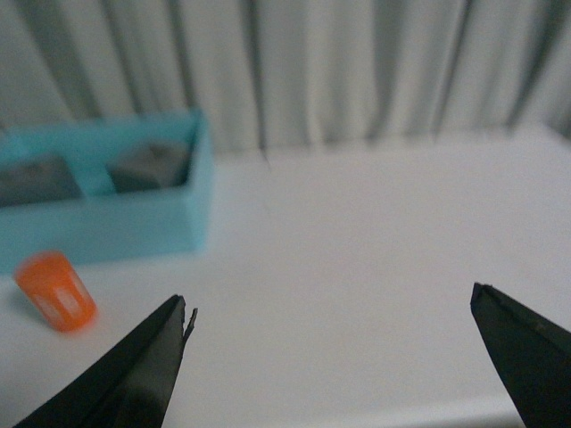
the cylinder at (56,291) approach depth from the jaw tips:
18.1 centimetres
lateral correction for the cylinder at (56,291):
Left
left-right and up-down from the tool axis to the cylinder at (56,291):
Left: 22.9 centimetres and down: 16.0 centimetres
